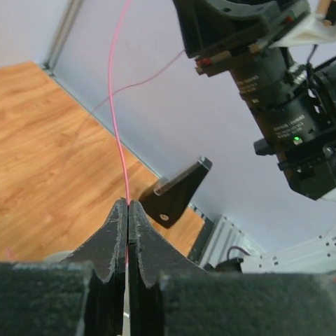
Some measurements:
What depth would a depth sensor at the camera report for point (182, 208)? In cm, please.
about 73.4 cm
Give the depth of point (250, 52) relative to the camera. In cm, please.
about 28.0 cm
How far is point (232, 181) away from point (283, 48)? In cm, please.
about 63.1 cm
Point (232, 181) is how far from the camera? In cm, please.
about 90.3 cm
I'm wondering how far point (233, 30) is from point (182, 208). In cm, please.
about 50.5 cm
Please estimate how far point (250, 52) lies from point (190, 311). In cm, please.
about 28.3 cm
In terms of distance from the camera, does point (190, 311) exceed point (233, 30)? True or false?
false
What depth does the camera see point (283, 48) at? In cm, please.
about 29.6 cm
